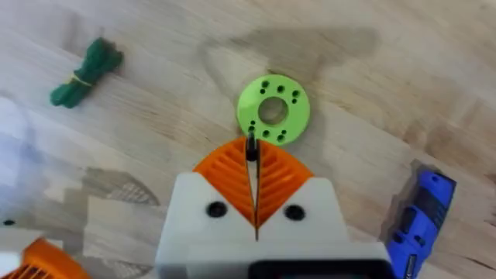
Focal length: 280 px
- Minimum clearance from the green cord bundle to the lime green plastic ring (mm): 146 millimetres
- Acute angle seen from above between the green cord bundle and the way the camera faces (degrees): 46°
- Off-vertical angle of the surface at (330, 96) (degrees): 90°
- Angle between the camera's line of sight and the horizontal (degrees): 74°
